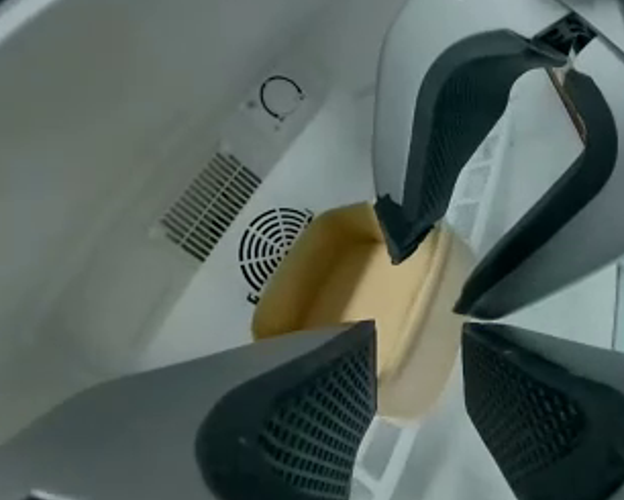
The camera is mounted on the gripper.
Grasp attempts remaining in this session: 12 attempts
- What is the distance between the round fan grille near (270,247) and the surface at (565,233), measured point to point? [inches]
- approx 9.6 inches
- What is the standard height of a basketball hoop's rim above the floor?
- 10 feet (about 3.05 metres)
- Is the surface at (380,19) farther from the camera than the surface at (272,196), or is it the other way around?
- The surface at (272,196) is more distant.
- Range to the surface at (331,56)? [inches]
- About 10.4 inches.
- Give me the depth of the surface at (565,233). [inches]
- About 2.9 inches.
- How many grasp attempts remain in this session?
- 12 attempts
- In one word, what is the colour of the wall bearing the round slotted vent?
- White
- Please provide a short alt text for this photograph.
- Grippers near a yellow container
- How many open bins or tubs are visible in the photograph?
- One
